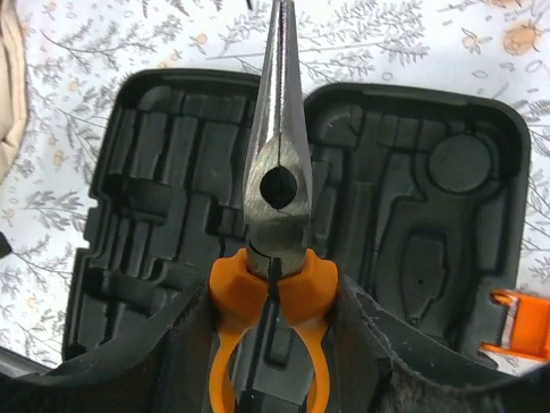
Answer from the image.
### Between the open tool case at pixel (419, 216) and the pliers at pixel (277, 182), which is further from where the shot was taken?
open tool case

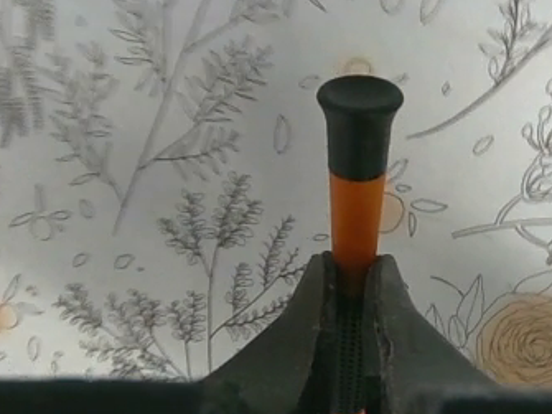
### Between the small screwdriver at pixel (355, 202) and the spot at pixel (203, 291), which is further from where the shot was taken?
spot at pixel (203, 291)

